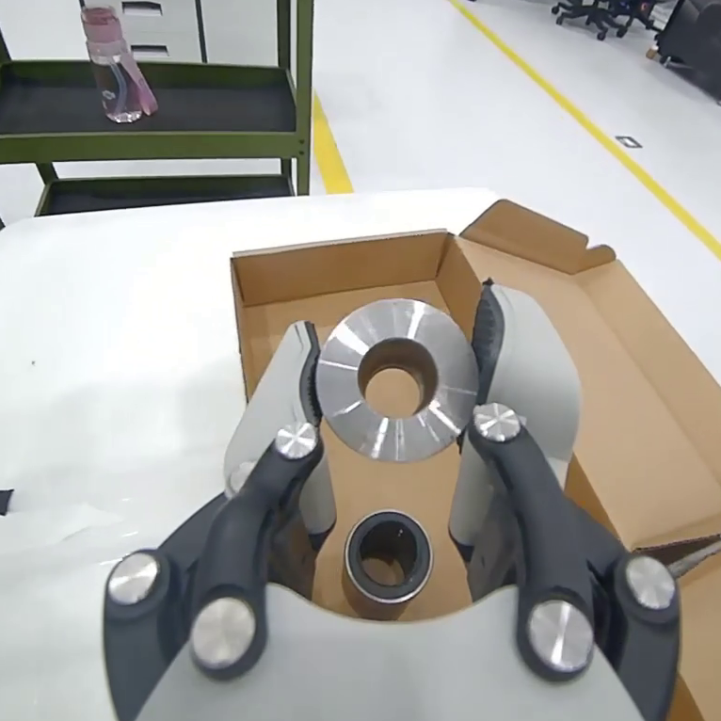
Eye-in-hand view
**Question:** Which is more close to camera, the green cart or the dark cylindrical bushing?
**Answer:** The dark cylindrical bushing.

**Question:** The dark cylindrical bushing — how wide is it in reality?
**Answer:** 4.9cm.

